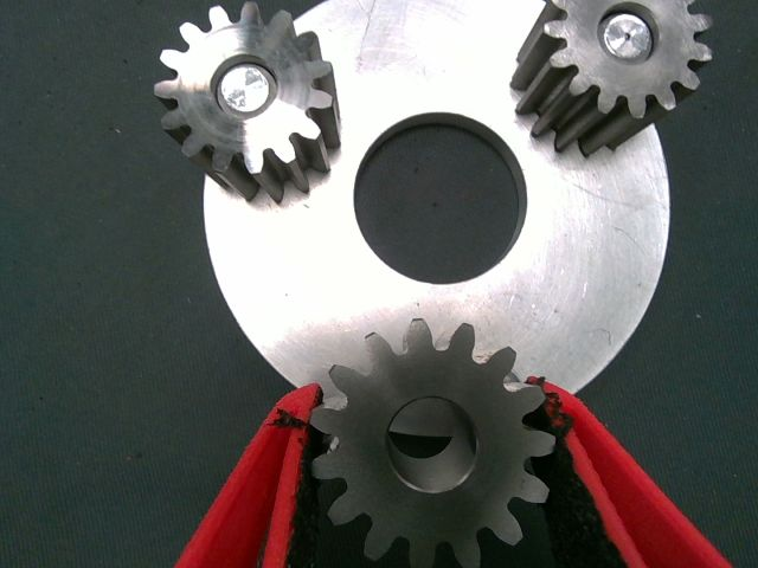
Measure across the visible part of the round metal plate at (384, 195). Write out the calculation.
True span ≈ 13.3 cm
Endpoints: (205, 195), (667, 195)
Span in pixels = 667 - 205 = 462 px
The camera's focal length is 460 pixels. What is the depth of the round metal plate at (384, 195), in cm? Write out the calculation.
Distance = focal length × true span / span in pixels = 460 × 13.3 / 462 = 13.2 cm
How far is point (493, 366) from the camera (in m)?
0.078
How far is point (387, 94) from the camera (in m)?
0.131
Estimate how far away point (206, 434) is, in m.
0.131
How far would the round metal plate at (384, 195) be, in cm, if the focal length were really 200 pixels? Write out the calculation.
Distance = focal length × true span / span in pixels = 200 × 13.3 / 462 = 5.8 cm
